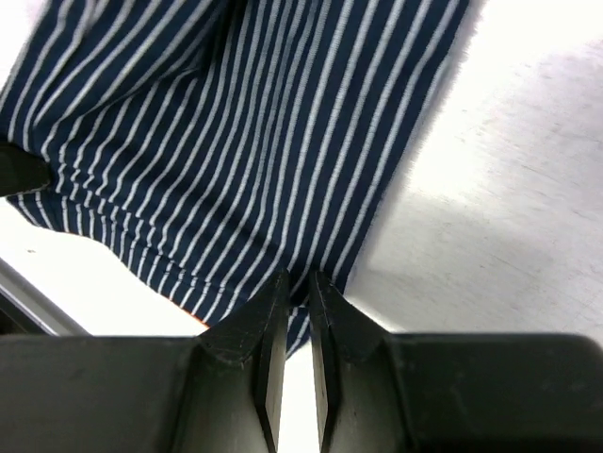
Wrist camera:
What's the distance between the underwear seen at column 236, row 142 and the spot at column 403, row 78?
A: 40 millimetres
B: 69 millimetres
-> B: 69 millimetres
Which is nearer to us in this shot, the spot at column 238, row 183 or the spot at column 519, row 375?
A: the spot at column 238, row 183
B: the spot at column 519, row 375
-> B: the spot at column 519, row 375
How far is the underwear seen at column 236, row 142 from me, looking through this camera?
A: 152 millimetres
B: 34 millimetres
C: 72 millimetres
-> A: 152 millimetres
